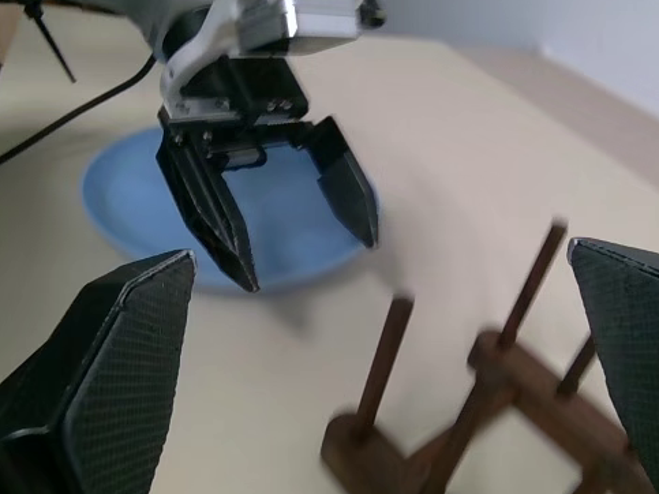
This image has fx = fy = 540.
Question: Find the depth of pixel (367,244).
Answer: 29.7 centimeters

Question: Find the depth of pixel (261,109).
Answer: 25.1 centimeters

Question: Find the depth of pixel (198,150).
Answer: 24.7 centimeters

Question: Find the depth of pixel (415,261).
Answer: 34.5 centimeters

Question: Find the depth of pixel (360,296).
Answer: 30.8 centimeters

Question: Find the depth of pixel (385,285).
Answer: 31.9 centimeters

